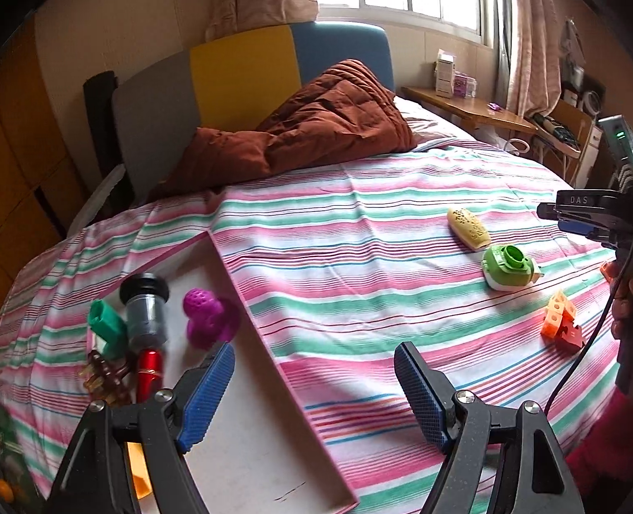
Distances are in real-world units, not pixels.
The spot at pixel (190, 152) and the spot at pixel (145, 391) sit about thirty-five centimetres from each other.
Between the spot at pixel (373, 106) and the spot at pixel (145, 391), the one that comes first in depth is the spot at pixel (145, 391).
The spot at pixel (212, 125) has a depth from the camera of seventy-nine centimetres.
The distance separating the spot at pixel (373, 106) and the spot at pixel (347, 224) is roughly thirty-two centimetres.
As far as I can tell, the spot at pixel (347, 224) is thirty-two centimetres from the camera.
